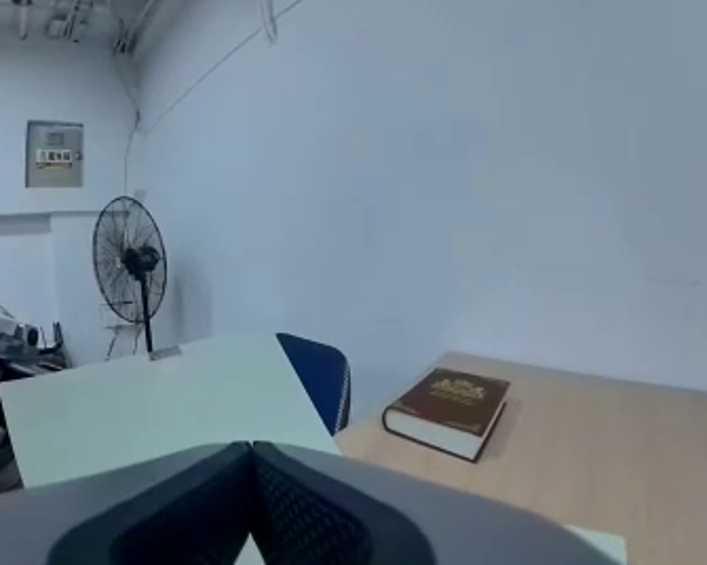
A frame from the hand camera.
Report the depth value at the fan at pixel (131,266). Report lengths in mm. 1576mm
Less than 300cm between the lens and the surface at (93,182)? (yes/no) Yes
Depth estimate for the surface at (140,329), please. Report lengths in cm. 235.3cm
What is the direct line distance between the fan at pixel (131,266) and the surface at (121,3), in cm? 216.7cm
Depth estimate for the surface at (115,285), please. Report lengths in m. 1.703m
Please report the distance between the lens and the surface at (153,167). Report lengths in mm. 2019mm
